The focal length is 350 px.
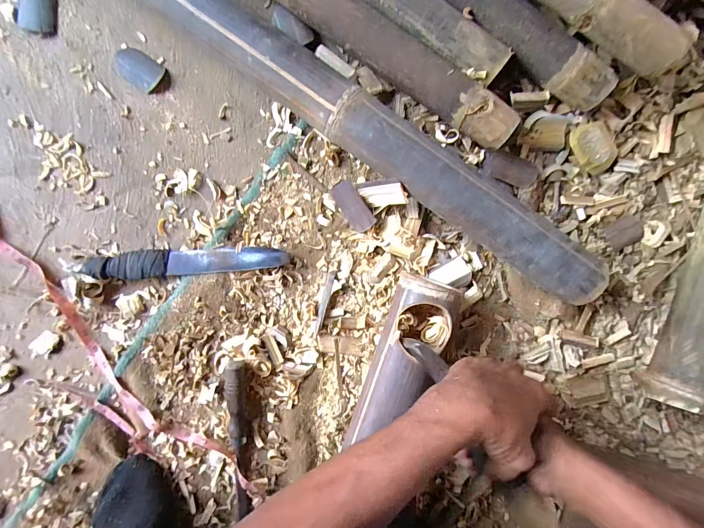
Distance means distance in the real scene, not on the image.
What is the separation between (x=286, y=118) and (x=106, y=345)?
385 millimetres

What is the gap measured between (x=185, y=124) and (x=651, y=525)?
625 mm

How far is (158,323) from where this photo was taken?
454mm

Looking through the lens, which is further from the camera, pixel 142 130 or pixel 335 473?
pixel 142 130

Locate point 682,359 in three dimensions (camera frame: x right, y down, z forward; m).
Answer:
(0.415, 0.120, 0.438)

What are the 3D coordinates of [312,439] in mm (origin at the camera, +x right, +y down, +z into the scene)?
(-55, 242, 480)

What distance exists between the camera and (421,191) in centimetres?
41.6

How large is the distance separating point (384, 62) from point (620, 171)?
0.350m

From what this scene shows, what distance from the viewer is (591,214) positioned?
1.572ft

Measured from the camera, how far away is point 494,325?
48.9cm

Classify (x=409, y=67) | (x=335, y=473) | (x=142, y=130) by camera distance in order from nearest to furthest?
1. (x=335, y=473)
2. (x=409, y=67)
3. (x=142, y=130)

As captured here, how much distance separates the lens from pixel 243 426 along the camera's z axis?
468mm

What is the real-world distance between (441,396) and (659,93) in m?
0.506

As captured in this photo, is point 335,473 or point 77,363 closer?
point 335,473

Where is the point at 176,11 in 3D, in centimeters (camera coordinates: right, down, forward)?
(-19.8, -28.6, 39.4)

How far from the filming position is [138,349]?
45.4 centimetres

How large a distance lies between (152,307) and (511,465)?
450 millimetres

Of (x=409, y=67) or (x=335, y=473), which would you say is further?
(x=409, y=67)

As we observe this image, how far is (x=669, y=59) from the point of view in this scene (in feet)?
1.279

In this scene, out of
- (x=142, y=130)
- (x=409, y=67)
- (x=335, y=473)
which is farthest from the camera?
(x=142, y=130)

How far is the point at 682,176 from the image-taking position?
0.485 m

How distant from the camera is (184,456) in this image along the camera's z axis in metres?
0.463

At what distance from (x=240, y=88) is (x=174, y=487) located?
0.538 m
